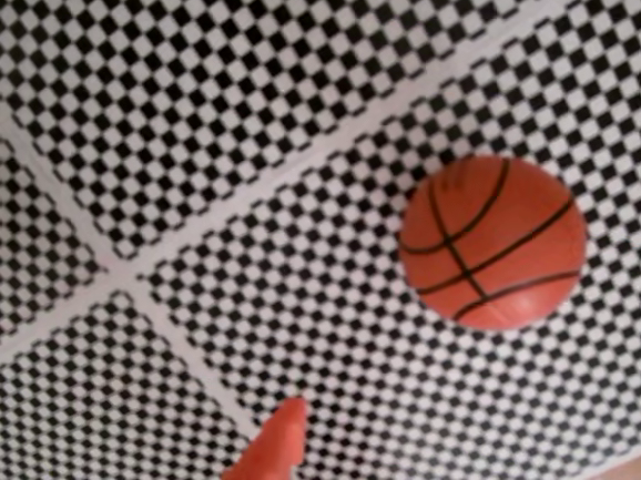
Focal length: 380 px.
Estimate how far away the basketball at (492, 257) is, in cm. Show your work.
Actual span ≈ 5.7 cm
Endpoints: (492, 156), (492, 328)
Span in pixels = 328 - 156 = 172 px
Distance = focal length · actual span / span in pixels = 380 · 5.7 / 172 = 12.6 cm
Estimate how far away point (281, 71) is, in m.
0.163
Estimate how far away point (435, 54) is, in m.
0.154
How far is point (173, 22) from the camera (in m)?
0.157
